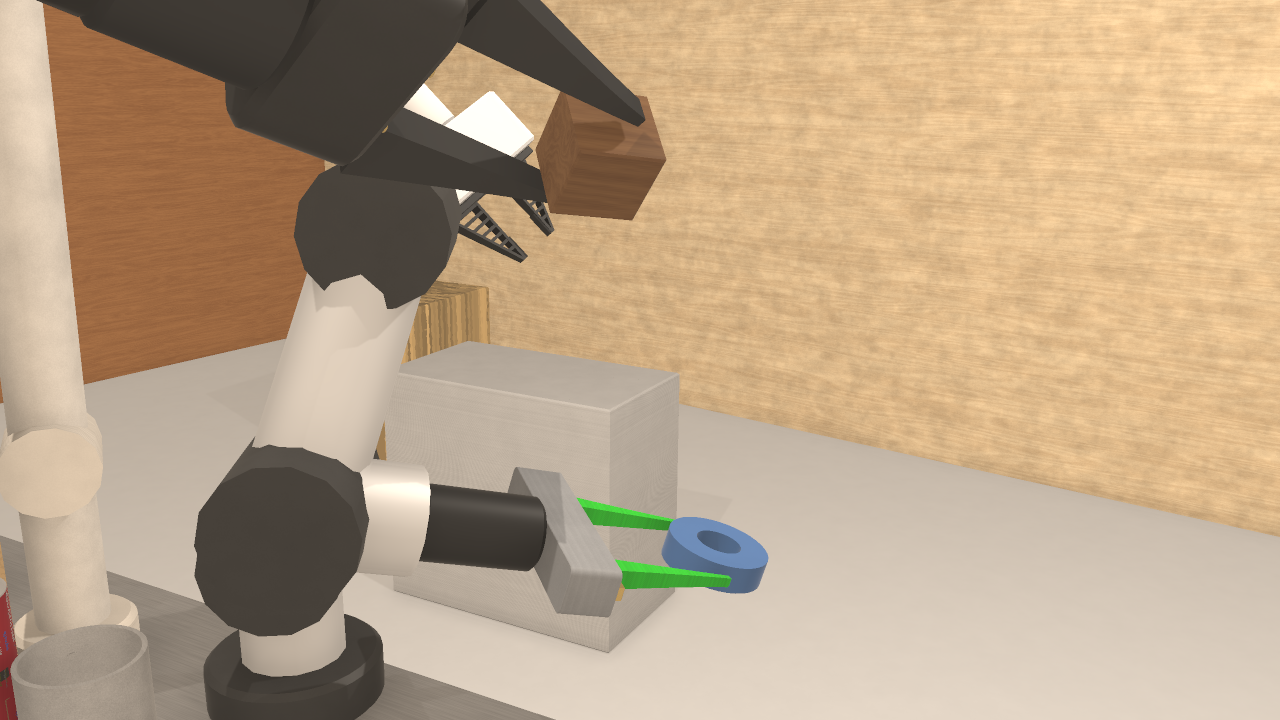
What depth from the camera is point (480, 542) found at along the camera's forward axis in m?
0.66

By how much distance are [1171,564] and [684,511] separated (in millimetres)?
1287

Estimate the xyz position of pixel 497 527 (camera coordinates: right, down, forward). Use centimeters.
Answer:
(-8.7, 10.2, 66.1)

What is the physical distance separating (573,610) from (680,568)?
108mm

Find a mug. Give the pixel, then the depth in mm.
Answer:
(84, 664), 653 mm

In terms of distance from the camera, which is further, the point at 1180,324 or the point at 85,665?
the point at 1180,324

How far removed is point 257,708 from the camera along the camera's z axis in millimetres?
683

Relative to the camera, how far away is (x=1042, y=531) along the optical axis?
299.6 centimetres

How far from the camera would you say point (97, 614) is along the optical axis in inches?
30.11

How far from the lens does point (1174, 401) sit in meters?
3.06

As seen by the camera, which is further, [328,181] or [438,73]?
[438,73]

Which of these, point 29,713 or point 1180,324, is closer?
point 29,713

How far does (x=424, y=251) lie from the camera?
627 mm

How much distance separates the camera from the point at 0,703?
0.61 meters

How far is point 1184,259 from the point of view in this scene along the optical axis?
9.755 feet

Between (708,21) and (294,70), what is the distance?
346.9 centimetres

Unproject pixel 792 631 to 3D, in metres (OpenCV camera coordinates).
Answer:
(0.345, 0.614, 2.450)

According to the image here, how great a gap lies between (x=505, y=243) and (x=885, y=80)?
277.7 cm

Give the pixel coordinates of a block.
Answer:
(597, 160)
